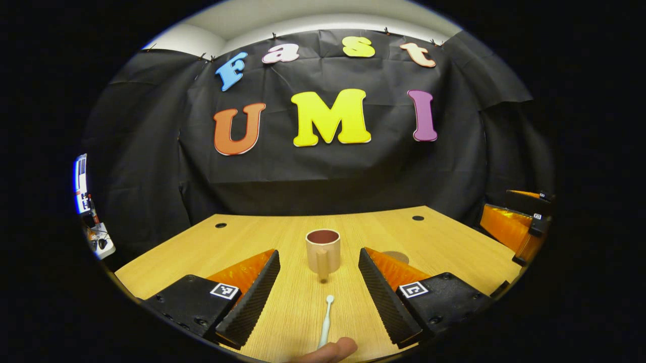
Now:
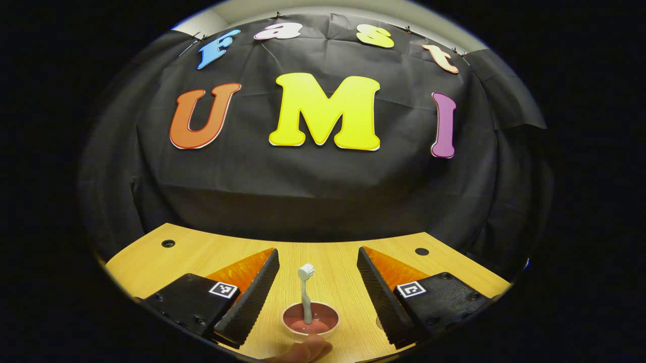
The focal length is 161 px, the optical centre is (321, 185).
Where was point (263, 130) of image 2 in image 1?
[288, 136]
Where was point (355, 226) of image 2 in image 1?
[362, 199]
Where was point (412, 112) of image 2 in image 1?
[394, 109]
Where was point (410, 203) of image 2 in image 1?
[404, 179]
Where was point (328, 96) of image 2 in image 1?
[329, 107]
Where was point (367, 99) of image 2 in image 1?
[357, 106]
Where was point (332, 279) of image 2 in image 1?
[344, 231]
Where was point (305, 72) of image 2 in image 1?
[310, 91]
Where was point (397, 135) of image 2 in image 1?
[383, 128]
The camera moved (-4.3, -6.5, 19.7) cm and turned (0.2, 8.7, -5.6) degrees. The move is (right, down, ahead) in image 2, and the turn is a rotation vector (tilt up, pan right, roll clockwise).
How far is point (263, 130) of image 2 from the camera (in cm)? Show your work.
Match in image 1: (288, 136)
Lens distortion: too large to triangulate
Depth by eye: about 41.8 cm
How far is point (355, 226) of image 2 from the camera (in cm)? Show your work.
Match in image 1: (362, 199)
Lens distortion: too large to triangulate
Depth by eye: about 49.2 cm
